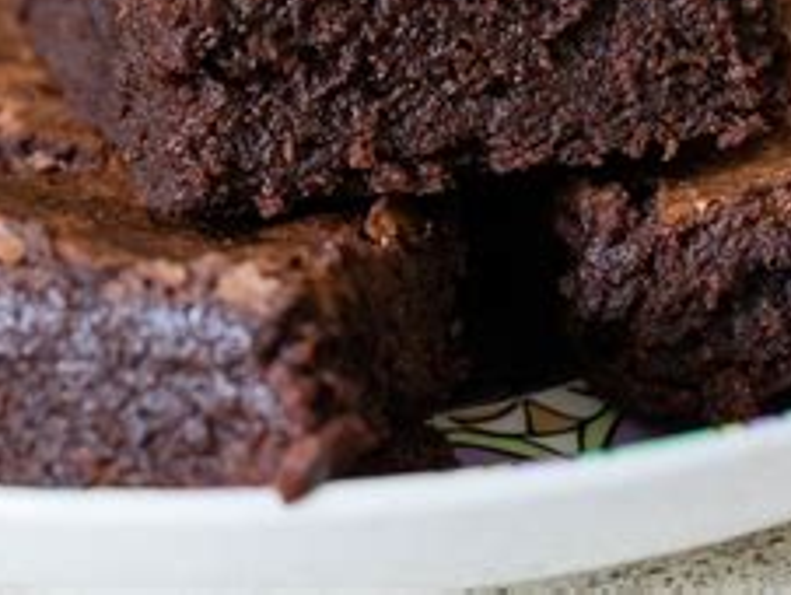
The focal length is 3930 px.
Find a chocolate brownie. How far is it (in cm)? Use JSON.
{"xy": [407, 19], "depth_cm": 35.9}
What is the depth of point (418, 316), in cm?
35.1
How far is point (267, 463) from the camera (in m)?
0.315
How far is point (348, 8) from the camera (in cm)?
35.7
